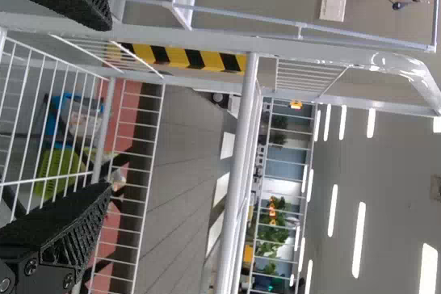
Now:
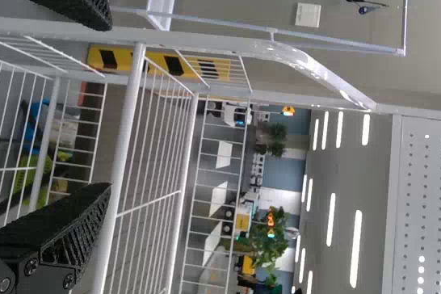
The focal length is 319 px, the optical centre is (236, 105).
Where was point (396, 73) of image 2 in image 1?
hidden
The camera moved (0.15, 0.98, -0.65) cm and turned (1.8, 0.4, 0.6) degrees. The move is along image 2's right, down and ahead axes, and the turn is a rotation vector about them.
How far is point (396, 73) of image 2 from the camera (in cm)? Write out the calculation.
In image 1: hidden, so can't triangulate
Depth by eye ≈ 152.4 cm
